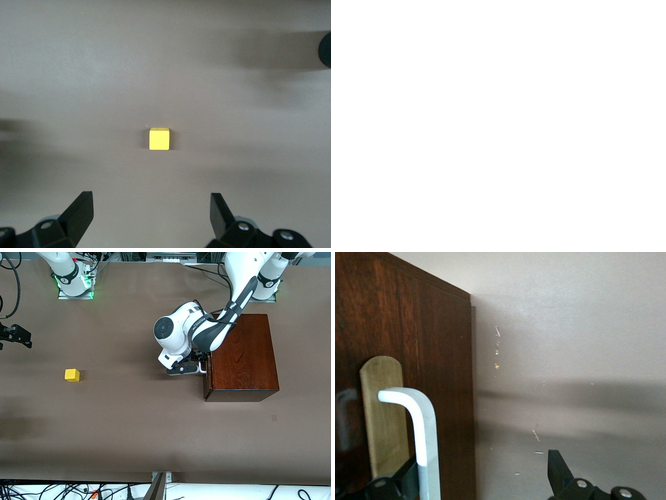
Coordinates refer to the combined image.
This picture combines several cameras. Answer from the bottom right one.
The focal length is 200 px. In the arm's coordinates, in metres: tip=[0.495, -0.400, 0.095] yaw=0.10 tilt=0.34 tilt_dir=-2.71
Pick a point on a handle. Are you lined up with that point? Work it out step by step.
Handle: pixel (425, 443)
Spot straight below the gripper: (520, 410)
Offset right in the image ≈ -0.022 m
Offset up in the image ≈ 0.030 m (measured in the arm's xy plane; from this camera angle, the point appears below the landing spot)
Image right, in the arm's axes = (cos(yaw), sin(yaw)) = (cos(0.10), sin(0.10)) = (0.995, 0.100)
Image up, in the arm's axes = (-sin(yaw), cos(yaw)) = (-0.100, 0.995)
Move = offset right × image right + offset up × image up = -0.022 × (0.995, 0.100) + 0.030 × (-0.100, 0.995) = (-0.025, 0.028) m
Goal = tip + move = (0.495, -0.400) + (-0.025, 0.028) = (0.470, -0.372) m
Length of the move = √((-0.025)² + 0.028²) = 0.038 m
Lined up (within 0.02 m)? 0.038 ≥ 0.02, so no
